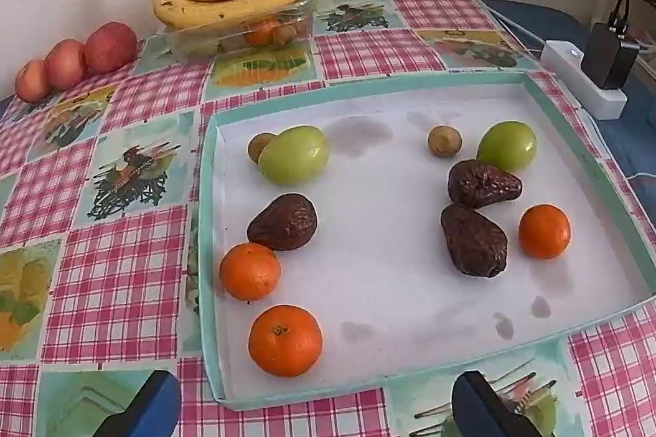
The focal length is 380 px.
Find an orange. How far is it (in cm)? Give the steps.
Location: (285, 337)
Edge pixels: (248, 341), (322, 341)
Span in the image = 322 - 248 = 74 px
True span ≈ 3.8 cm
Distance = focal length · true span / span in the image = 380 · 3.8 / 74 = 19.5 cm
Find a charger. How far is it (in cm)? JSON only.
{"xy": [597, 61], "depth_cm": 26.4}
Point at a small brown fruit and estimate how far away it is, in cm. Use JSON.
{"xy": [445, 140], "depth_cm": 25.8}
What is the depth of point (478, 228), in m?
0.210
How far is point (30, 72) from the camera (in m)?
0.405
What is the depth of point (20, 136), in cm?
38.7
